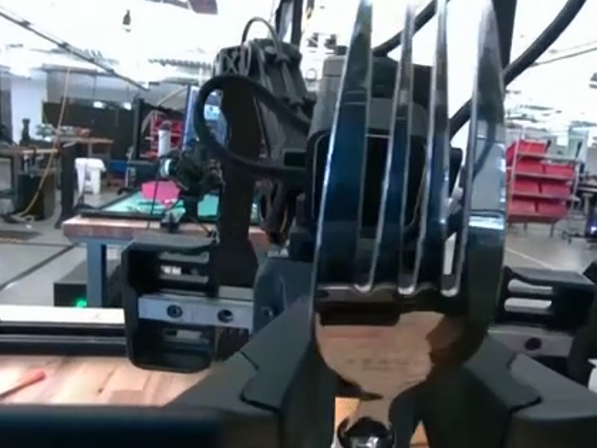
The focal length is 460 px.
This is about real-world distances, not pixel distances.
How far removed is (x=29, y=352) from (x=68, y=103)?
16.626 ft

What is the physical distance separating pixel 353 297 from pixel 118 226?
1.698 m

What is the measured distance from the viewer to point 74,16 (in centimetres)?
480.2

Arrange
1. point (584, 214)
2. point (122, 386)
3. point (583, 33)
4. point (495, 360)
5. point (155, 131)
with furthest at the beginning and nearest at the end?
point (584, 214) → point (583, 33) → point (155, 131) → point (122, 386) → point (495, 360)

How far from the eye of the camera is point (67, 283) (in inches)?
77.87

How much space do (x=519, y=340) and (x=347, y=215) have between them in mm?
134

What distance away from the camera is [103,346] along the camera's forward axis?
2.136 feet

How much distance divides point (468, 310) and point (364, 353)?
0.060 ft

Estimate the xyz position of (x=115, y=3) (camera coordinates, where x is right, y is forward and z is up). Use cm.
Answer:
(-180.7, 472.7, 218.9)

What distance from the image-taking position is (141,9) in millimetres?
4697

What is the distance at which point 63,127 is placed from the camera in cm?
506.5

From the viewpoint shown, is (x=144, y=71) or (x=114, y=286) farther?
(x=144, y=71)

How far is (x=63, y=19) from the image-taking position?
482.2 cm

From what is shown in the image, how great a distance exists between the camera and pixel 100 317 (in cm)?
75.2

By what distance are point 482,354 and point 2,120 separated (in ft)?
19.886

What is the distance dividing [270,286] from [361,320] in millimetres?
92

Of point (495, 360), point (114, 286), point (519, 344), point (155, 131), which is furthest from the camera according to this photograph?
point (155, 131)

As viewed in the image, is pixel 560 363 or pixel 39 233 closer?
pixel 560 363

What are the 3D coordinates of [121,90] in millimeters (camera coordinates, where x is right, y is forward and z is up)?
(-1903, 5127, 1442)

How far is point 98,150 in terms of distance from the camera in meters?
5.142

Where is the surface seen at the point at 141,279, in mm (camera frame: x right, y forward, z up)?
(-63, 190, -23)

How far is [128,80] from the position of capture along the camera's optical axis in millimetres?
4973

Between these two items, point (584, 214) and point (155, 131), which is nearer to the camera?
point (155, 131)
